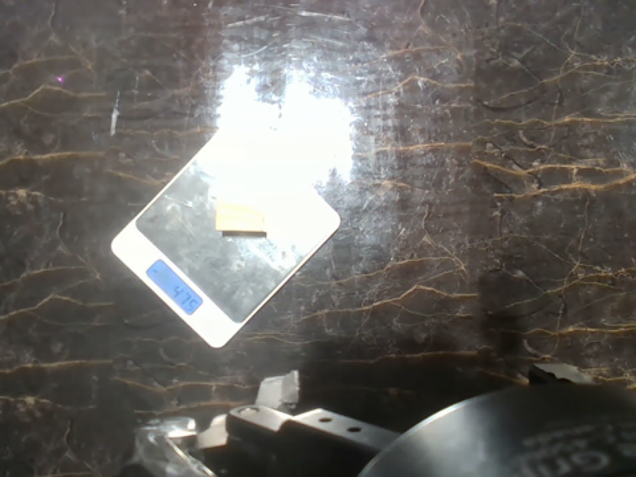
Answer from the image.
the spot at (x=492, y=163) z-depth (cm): 42.3
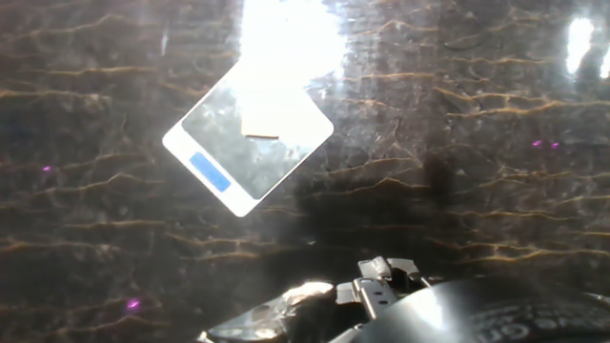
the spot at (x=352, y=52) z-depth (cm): 40.2
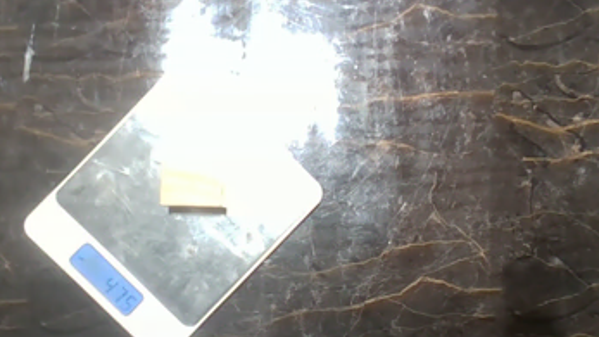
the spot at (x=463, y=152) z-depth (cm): 42.5
